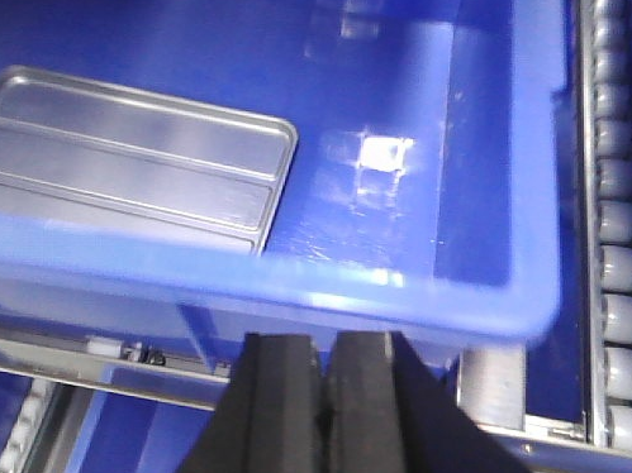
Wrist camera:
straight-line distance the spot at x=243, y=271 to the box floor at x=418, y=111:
29.0 centimeters
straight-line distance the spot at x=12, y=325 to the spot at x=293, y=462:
34.7 centimeters
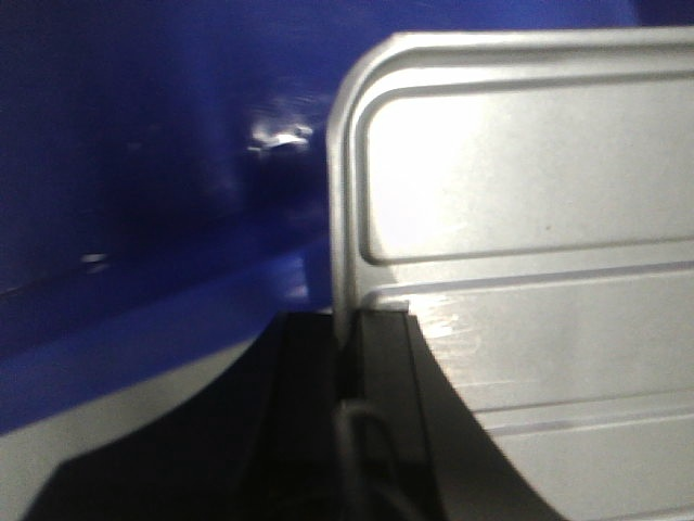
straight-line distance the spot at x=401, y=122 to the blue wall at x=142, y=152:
20.8 centimeters
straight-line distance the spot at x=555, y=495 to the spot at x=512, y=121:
10.7 centimeters
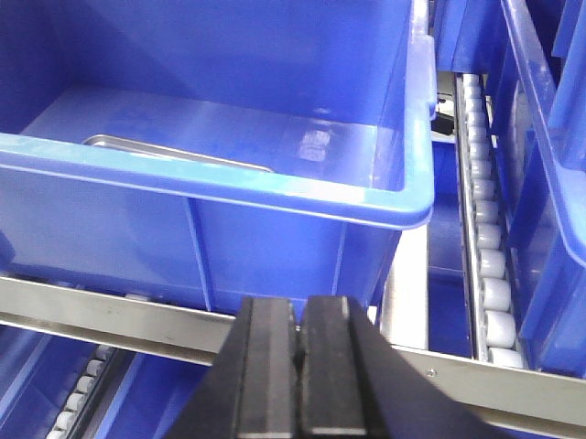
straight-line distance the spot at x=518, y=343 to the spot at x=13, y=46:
61.0 centimeters
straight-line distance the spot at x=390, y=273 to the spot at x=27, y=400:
67.7 centimeters
